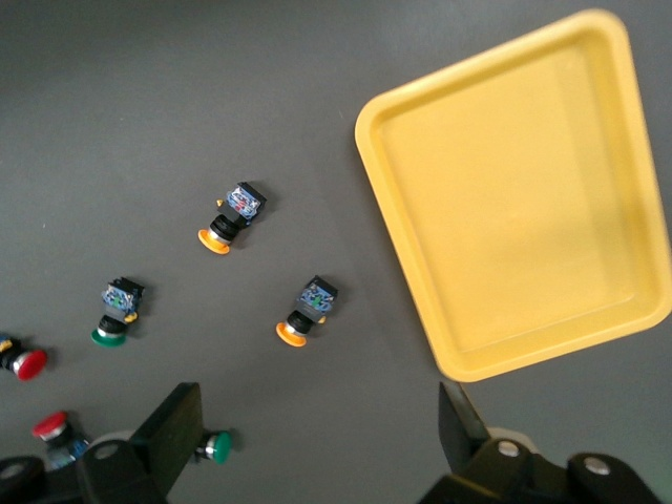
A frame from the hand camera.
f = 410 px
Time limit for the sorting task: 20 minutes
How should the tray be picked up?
Grip it by its rim.
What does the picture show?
Several small black push-button-like parts with colored caps lie on a gray surface near an empty yellow tray, with dark gripper fingers at the bottom edge.
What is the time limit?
20 minutes
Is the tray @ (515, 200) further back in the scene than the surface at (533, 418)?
no
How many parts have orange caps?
There are two parts with orange caps.
